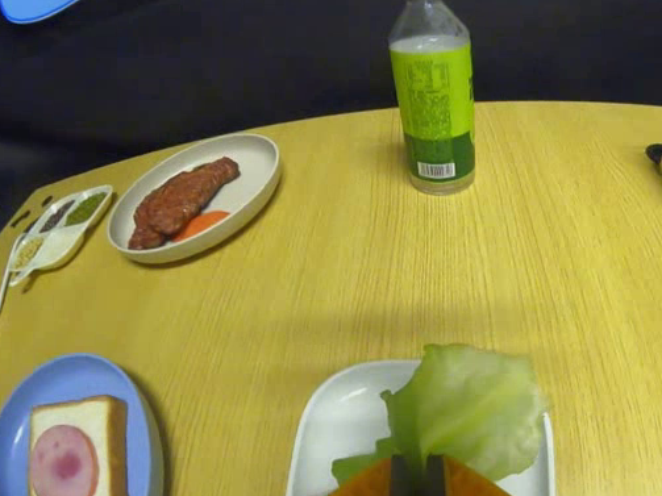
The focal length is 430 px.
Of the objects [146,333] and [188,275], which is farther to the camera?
[188,275]

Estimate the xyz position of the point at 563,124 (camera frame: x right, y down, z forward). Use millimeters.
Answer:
(261, -176, 435)

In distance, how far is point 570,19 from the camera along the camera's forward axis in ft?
1.460

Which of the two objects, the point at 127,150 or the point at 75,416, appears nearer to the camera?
the point at 75,416

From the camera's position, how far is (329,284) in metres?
0.326

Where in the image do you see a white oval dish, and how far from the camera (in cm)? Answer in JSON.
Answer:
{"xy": [246, 182], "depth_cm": 47.4}

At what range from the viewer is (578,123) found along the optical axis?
0.431 m

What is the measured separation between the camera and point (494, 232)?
32.4 cm

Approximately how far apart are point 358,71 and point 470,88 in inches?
11.52

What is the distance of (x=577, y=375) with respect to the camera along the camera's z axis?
0.686ft

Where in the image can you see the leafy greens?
(463, 408)

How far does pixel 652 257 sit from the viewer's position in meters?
0.261

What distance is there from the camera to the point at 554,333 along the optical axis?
0.777 feet

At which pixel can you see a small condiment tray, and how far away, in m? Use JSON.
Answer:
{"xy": [61, 230], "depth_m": 0.501}

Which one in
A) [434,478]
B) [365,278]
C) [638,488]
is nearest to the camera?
[434,478]

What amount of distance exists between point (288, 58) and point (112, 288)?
0.404m

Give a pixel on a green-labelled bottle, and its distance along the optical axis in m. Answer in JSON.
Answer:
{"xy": [433, 87], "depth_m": 0.294}

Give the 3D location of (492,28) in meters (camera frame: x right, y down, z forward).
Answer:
(0.193, -0.348, 0.482)

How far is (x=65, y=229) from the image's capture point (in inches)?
19.67

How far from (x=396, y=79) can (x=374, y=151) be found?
159 mm

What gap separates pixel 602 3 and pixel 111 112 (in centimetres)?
75.7

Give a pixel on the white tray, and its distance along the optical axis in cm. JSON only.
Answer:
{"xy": [333, 426], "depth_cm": 22.8}

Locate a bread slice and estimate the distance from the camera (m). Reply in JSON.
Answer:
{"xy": [107, 434], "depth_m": 0.238}
